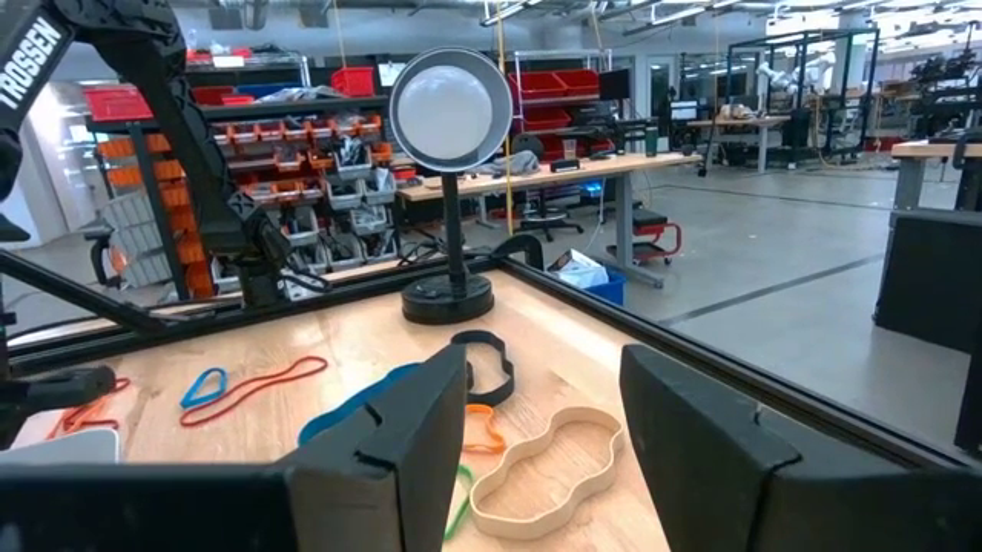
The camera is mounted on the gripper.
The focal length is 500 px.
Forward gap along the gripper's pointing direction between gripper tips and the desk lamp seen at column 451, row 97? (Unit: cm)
42.7
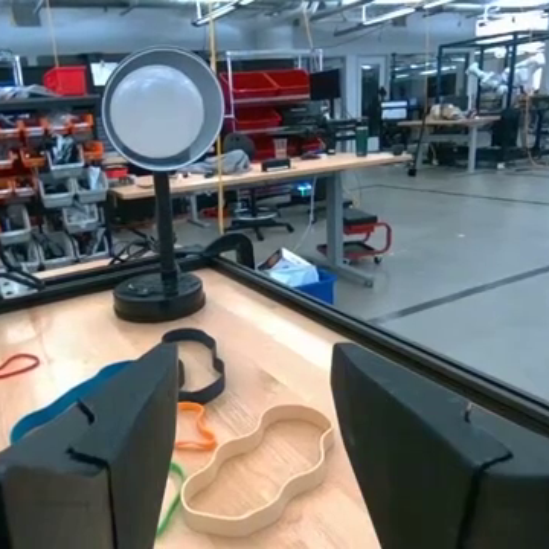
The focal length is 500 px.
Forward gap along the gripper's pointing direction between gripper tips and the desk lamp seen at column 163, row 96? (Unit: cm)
42.7
